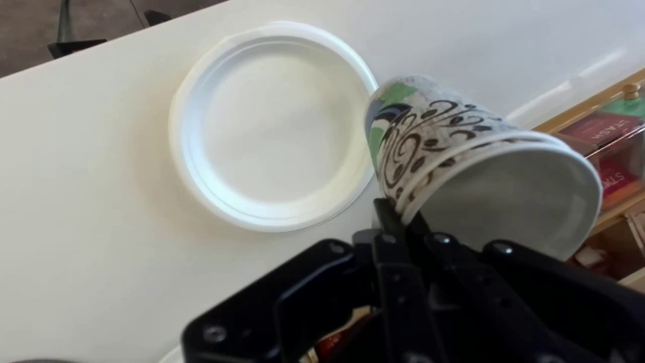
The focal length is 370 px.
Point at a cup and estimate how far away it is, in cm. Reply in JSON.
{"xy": [496, 182], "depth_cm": 19.2}
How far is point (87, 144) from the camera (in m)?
0.355
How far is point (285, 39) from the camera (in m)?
0.357
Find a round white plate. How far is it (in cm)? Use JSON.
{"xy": [269, 145], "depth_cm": 40.2}
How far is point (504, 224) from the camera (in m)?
0.197
